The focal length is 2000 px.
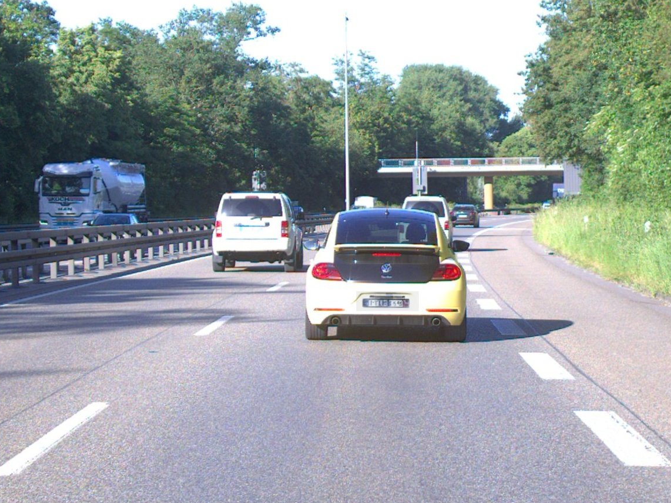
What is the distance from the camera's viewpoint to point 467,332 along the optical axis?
21.1 m

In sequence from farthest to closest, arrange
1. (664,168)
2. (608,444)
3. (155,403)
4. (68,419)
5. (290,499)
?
1. (664,168)
2. (155,403)
3. (68,419)
4. (608,444)
5. (290,499)

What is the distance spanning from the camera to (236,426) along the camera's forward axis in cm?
1352

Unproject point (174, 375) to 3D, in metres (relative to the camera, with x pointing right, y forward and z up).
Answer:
(-1.40, 17.34, -1.06)

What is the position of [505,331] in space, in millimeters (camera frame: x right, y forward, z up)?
(2008, 23710, -940)

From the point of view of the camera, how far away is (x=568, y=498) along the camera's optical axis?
10.5 metres

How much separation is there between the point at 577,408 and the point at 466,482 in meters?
4.17

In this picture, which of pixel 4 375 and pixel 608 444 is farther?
pixel 4 375

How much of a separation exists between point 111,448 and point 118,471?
980 millimetres

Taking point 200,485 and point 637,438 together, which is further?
point 637,438

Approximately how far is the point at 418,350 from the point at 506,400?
17.4ft

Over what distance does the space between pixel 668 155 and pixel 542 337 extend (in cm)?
4149

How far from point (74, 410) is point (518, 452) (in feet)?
12.1

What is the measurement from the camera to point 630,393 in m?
16.0

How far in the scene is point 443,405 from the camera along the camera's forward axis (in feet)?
49.1

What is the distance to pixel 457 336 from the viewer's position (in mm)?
20702

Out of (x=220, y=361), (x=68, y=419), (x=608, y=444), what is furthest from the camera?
(x=220, y=361)

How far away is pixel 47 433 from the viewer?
13.1 metres

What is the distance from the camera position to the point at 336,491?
1046 cm

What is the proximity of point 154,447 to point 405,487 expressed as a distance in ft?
7.12

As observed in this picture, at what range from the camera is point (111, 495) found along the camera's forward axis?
33.9 feet

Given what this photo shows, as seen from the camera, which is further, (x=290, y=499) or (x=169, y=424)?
(x=169, y=424)

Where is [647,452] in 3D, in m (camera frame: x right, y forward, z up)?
(1.92, 12.33, -1.23)
